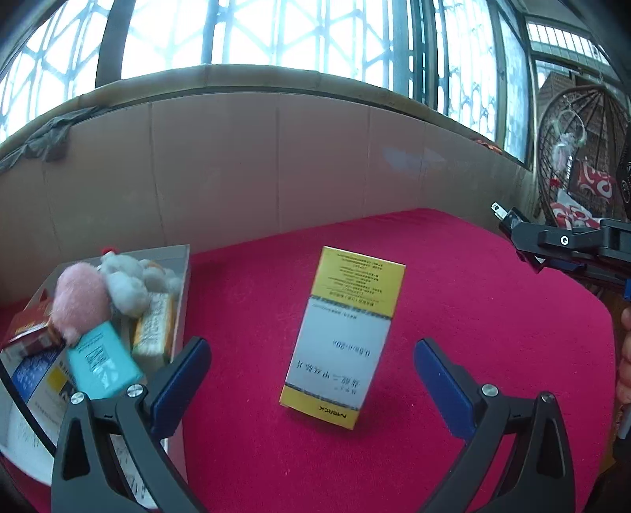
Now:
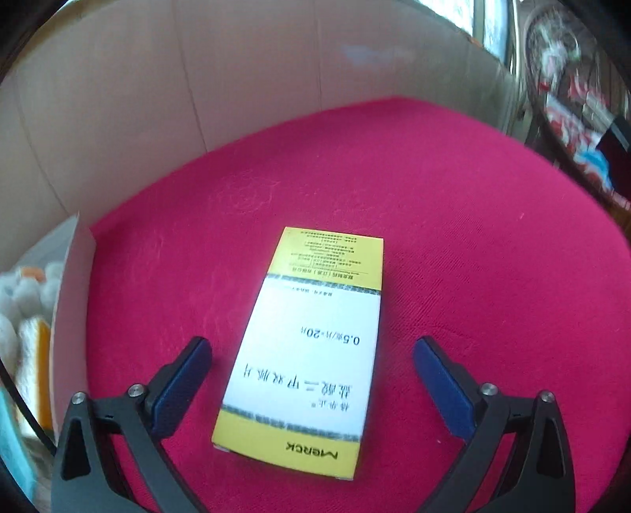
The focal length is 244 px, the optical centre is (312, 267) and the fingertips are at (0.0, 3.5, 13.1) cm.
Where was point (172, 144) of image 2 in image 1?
[257, 217]
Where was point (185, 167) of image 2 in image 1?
[264, 237]
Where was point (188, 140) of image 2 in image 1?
[269, 216]
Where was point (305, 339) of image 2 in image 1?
[334, 348]
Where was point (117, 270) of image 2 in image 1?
[218, 289]
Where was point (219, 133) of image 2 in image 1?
[290, 220]
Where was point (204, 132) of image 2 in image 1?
[279, 214]
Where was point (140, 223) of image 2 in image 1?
[234, 265]
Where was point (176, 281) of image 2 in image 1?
[266, 306]
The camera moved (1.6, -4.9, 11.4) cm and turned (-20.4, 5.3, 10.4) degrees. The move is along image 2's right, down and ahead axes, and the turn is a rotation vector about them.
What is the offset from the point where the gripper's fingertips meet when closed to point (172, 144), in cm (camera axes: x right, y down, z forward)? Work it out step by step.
Match in image 1: (257, 217)
Lens distortion: too large to triangulate
Depth by eye: about 22.6 cm
Right of the camera: about -16.7 cm
Down from the camera: about -14.6 cm
Offset = (right, down, depth) - fingertips = (-16.7, -14.6, 22.6) - (0.0, 3.5, 13.1) = (-16.7, -18.1, 9.5) cm
Between the fingers? no
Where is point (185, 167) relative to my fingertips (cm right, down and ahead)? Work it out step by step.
Match in image 1: (264, 237)
Lens distortion: too large to triangulate
Depth by eye: about 24.8 cm
Right of the camera: about -15.4 cm
Down from the camera: about -12.1 cm
Offset = (right, down, depth) - fingertips = (-15.4, -12.1, 24.8) - (0.0, 3.5, 13.1) = (-15.4, -15.6, 11.7) cm
Between the fingers? no
